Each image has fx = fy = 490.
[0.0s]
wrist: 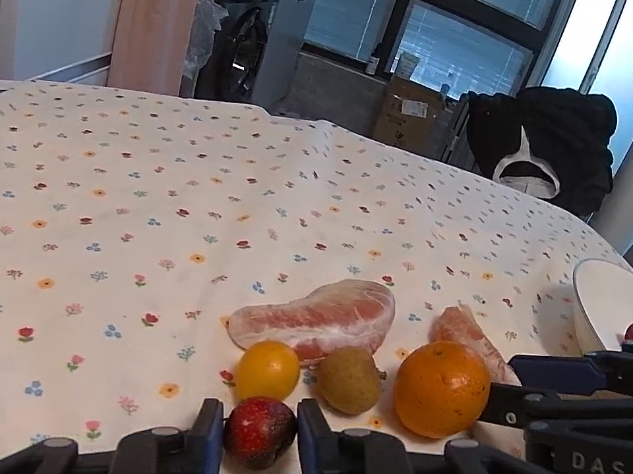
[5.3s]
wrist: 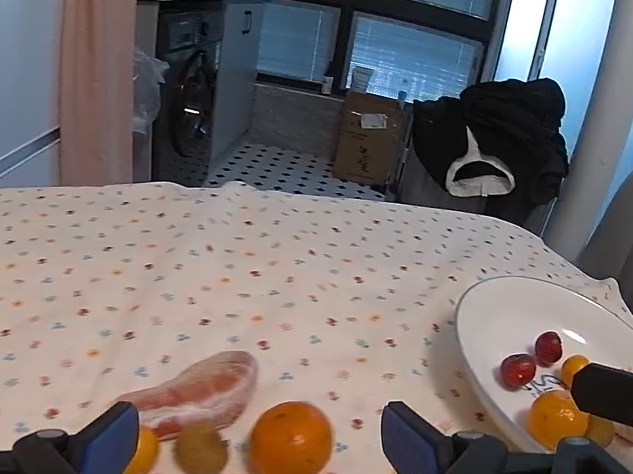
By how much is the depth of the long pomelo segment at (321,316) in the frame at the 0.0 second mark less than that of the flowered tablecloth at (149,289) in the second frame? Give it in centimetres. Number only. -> 12.4
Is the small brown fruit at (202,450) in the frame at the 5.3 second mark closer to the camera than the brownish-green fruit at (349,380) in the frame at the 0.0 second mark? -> No.
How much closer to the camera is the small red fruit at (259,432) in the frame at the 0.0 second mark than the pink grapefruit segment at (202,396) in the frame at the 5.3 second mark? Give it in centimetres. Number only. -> 10.9
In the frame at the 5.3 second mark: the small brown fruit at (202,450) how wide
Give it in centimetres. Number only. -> 2.8
